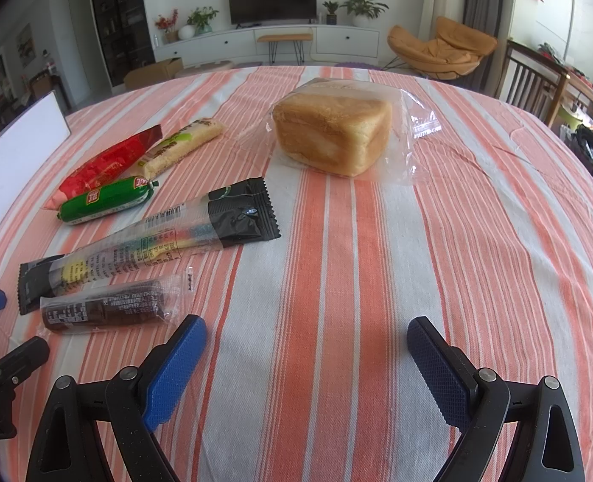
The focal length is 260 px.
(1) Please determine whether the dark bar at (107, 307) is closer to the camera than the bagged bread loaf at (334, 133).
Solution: yes
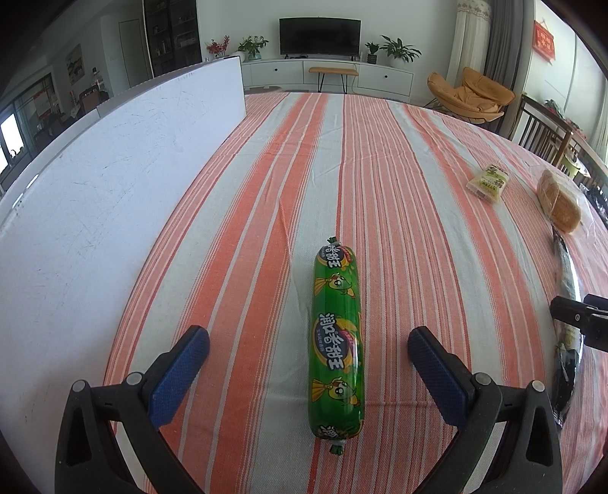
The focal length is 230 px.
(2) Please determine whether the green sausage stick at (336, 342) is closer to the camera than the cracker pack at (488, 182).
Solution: yes
